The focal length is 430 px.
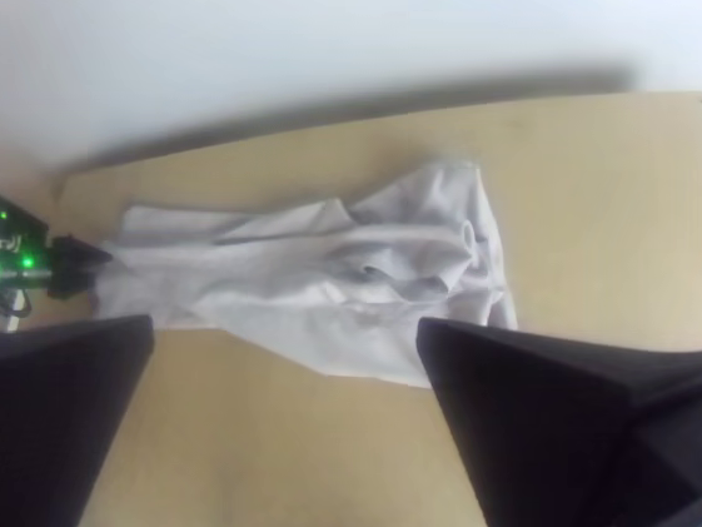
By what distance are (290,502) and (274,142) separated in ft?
1.619

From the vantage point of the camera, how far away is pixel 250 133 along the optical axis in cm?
80.9

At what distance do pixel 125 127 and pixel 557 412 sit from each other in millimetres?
978

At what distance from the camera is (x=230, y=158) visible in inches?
25.31

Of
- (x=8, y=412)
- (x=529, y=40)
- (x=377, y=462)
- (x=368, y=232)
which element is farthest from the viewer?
(x=529, y=40)

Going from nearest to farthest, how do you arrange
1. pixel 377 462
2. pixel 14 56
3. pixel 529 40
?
pixel 377 462
pixel 529 40
pixel 14 56

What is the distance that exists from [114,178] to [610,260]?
0.835m

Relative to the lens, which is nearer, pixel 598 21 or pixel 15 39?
pixel 598 21

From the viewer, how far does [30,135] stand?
2.945 feet

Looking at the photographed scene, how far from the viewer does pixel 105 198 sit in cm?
72.8

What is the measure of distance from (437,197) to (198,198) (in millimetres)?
371

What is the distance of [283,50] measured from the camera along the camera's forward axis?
0.601 meters

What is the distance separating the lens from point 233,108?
743 millimetres

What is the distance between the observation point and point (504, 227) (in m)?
0.453

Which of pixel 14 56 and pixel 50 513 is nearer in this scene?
pixel 50 513

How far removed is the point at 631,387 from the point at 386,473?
1.317 feet

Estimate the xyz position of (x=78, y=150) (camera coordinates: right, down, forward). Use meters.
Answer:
(-0.717, -0.289, 0.944)

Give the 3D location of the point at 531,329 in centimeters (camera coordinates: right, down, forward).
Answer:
(18.3, 6.9, 40.5)

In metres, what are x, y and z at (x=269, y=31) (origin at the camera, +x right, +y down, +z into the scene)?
(-0.114, -0.344, 0.567)

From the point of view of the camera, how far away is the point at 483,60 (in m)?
0.583

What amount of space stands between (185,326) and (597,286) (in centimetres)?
50.2

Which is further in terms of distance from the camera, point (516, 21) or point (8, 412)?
point (516, 21)

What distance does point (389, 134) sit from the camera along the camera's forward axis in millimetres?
554
